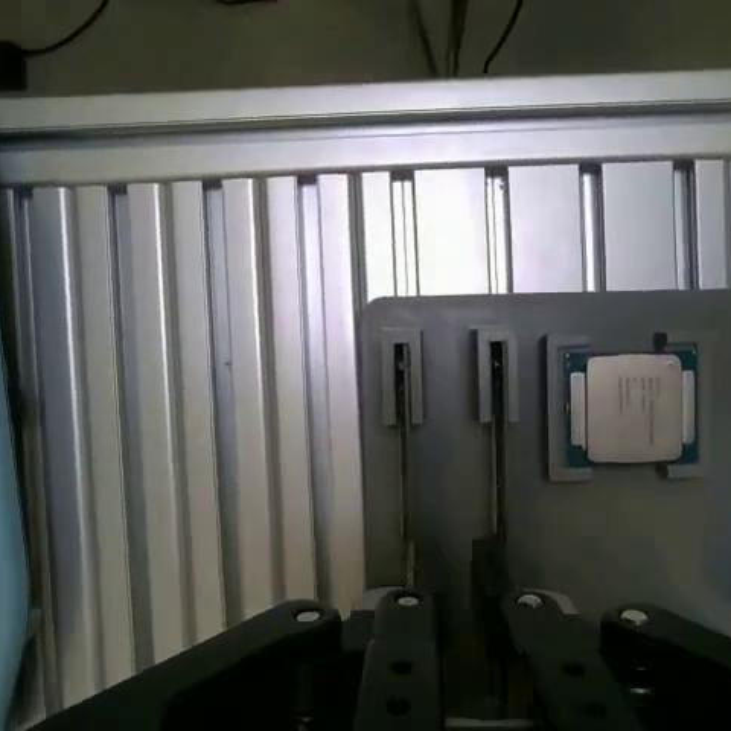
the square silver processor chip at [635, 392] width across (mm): 38
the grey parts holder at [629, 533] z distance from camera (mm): 247
